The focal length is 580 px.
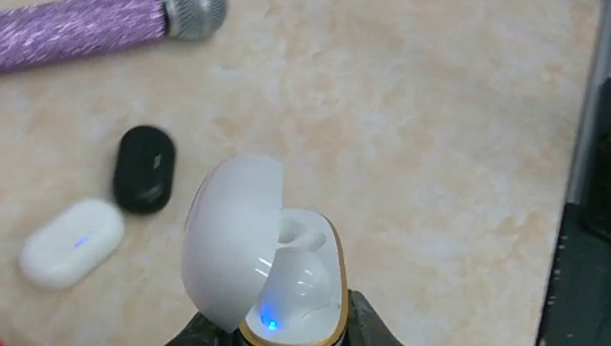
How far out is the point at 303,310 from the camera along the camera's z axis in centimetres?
10.8

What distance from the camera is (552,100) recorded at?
0.57m

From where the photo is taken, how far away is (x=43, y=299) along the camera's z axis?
333 millimetres

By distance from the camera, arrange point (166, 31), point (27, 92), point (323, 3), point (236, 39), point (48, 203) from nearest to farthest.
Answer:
point (48, 203), point (27, 92), point (166, 31), point (236, 39), point (323, 3)

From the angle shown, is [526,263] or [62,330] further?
[526,263]

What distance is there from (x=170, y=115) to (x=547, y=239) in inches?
12.44

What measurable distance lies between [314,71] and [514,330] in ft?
0.85

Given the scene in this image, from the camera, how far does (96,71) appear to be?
0.43 meters

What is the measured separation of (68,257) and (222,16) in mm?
225

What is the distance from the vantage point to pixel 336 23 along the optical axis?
53.9 centimetres

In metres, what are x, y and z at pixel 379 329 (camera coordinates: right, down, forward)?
(0.015, 0.033, 0.119)

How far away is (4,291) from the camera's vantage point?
329 millimetres

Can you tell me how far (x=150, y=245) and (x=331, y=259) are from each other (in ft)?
0.91

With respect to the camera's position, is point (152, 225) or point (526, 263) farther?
point (526, 263)

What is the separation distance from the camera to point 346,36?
0.53m

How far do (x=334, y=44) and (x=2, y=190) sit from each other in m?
0.30

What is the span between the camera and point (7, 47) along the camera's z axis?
0.39 meters

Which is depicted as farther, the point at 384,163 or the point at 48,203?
the point at 384,163

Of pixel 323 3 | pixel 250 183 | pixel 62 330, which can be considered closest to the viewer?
pixel 250 183

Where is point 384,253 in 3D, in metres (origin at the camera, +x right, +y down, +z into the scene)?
(0.058, 0.059, 0.420)

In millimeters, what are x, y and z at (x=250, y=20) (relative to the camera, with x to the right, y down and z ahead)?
(-48, -129, 509)

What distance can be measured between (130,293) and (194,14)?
214 millimetres

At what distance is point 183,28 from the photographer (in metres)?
0.45
